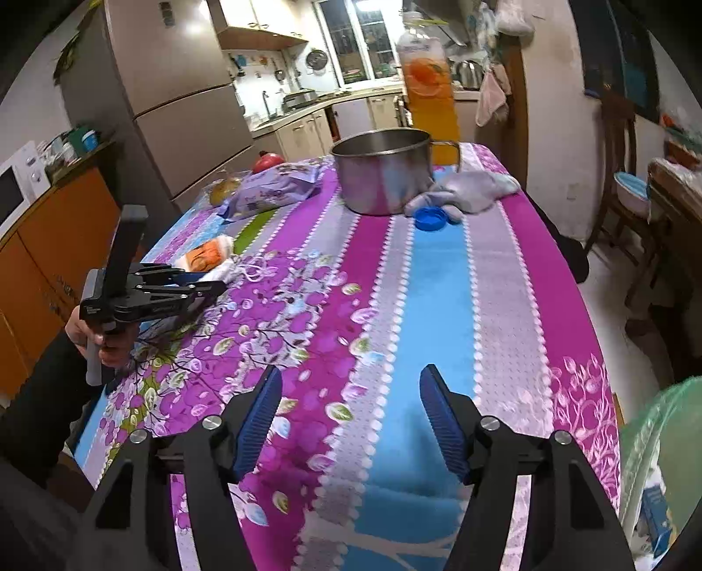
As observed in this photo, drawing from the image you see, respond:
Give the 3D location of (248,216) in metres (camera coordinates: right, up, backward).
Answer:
(-0.187, 0.152, -0.450)

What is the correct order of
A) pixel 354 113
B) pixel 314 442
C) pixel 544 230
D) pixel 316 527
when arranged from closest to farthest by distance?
pixel 316 527 → pixel 314 442 → pixel 544 230 → pixel 354 113

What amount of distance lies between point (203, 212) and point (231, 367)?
512 millimetres

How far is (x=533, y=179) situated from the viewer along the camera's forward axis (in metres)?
1.057

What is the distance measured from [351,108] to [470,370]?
9.981 feet

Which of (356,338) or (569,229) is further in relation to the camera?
(569,229)

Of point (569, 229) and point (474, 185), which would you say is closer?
point (474, 185)

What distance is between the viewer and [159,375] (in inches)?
9.41

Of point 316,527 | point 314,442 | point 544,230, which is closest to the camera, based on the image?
point 316,527

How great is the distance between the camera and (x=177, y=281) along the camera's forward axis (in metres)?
0.286

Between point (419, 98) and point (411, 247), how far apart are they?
291mm

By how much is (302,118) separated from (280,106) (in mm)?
1046

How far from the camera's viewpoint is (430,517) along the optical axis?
0.376 feet

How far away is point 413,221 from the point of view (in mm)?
318

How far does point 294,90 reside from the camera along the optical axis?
8.229ft

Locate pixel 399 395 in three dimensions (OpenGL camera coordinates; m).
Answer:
(0.033, -0.066, -0.177)

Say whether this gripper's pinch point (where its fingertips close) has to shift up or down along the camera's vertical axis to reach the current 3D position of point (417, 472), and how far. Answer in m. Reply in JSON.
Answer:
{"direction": "down", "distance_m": 0.069}

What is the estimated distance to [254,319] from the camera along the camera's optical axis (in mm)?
263

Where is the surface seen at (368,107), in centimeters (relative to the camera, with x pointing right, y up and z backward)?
(19.1, 203.2, -232.6)

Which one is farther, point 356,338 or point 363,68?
point 363,68

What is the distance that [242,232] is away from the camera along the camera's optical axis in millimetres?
413

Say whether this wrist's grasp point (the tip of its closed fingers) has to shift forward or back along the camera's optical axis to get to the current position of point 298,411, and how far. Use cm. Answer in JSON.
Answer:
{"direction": "forward", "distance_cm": 5.5}

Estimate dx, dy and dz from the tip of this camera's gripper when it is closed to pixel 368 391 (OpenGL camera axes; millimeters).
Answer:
(12, -29, -55)

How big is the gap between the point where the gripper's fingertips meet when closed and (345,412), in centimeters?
6.4

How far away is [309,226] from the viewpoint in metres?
0.367

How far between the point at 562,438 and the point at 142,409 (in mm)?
342

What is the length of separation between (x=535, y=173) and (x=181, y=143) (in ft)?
5.247
